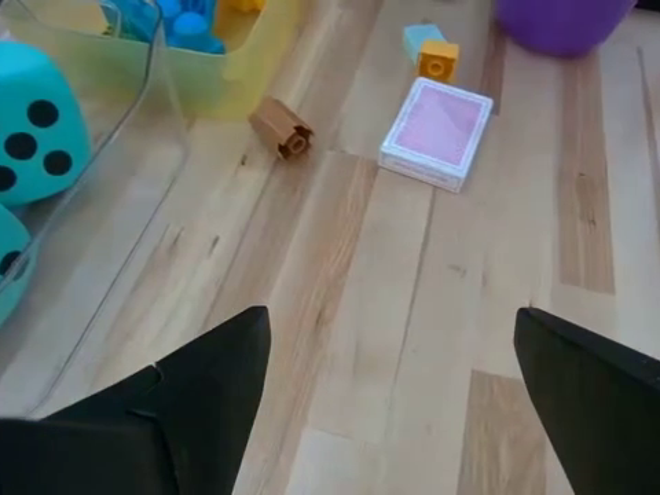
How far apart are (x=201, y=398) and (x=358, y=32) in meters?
0.43

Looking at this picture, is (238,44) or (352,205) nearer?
(352,205)

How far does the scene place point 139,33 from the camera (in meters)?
0.36

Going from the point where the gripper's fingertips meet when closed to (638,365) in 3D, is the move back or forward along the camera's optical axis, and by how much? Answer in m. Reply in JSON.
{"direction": "back", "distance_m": 0.038}

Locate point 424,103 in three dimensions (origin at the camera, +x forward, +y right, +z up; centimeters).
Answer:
(35.4, 7.6, 11.5)

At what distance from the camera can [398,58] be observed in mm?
414

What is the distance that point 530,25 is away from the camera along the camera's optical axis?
0.40 meters

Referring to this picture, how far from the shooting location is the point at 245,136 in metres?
0.36

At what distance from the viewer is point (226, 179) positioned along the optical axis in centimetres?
33.8

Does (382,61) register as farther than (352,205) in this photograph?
Yes

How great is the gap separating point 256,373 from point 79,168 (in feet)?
0.90

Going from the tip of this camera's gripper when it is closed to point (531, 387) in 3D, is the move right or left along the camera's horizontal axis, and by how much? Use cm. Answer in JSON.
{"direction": "right", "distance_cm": 2.8}

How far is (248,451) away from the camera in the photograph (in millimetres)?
239

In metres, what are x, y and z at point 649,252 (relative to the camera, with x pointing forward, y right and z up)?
(0.301, 0.228, -0.003)

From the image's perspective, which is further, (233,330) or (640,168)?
(640,168)

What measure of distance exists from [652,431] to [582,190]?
1.035 ft

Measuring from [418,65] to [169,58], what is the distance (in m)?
0.20

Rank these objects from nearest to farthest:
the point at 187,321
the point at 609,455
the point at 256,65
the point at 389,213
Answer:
the point at 609,455 → the point at 187,321 → the point at 389,213 → the point at 256,65

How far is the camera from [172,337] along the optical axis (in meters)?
0.27

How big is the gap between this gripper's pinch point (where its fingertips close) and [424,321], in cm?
17.5

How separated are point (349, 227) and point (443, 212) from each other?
0.07 m

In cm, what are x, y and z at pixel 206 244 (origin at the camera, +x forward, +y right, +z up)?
(30.8, -8.3, 0.2)

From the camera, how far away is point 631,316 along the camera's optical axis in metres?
0.28

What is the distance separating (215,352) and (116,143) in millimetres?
328

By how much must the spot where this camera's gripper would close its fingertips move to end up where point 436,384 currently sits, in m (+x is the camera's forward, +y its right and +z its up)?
(0.148, 0.046, -0.060)

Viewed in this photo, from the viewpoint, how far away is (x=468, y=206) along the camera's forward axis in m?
0.32

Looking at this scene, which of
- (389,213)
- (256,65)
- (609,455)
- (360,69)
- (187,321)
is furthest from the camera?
(360,69)
